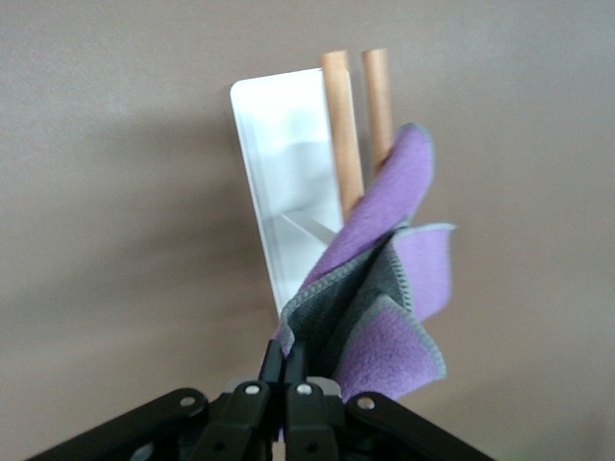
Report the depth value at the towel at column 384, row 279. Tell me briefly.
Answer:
Estimated at 7 in.
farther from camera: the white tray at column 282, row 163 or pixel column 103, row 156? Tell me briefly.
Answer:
It would be the white tray at column 282, row 163.
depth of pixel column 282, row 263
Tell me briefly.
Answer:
It's 14 in away.
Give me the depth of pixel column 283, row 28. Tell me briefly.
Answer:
Pixel column 283, row 28 sits about 12 in away.
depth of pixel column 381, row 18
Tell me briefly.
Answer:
Roughly 13 in from the viewpoint.
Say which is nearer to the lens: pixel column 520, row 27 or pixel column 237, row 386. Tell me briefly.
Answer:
Looks like pixel column 237, row 386.
